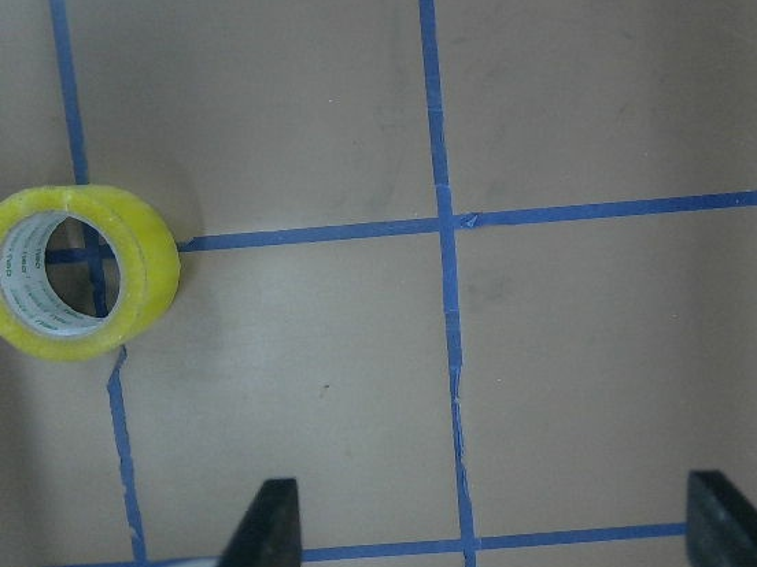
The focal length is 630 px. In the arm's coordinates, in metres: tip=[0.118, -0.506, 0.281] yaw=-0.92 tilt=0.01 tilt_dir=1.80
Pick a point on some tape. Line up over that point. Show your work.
Tape: at (37, 321)
Spot straight below the gripper: (463, 305)
Gap right in the picture: about -0.275 m
Gap up in the picture: about 0.000 m
Picture right, in the arm's axes = (cos(yaw), sin(yaw)) = (cos(-0.92), sin(-0.92)) = (0.606, -0.796)
Picture up, in the arm's axes = (-sin(yaw), cos(yaw)) = (0.796, 0.606)
Move = gap right * picture right + gap up * picture up = -0.275 * (0.606, -0.796) + 0.000 * (0.796, 0.606) = (-0.167, 0.219) m
New position = tip + move = (0.118, -0.506) + (-0.167, 0.219) = (-0.049, -0.287) m
Distance to move = sqrt((-0.167)^2 + 0.219^2) = 0.275 m
Already lined up (within 0.02 m)? 0.275 >= 0.02, so no
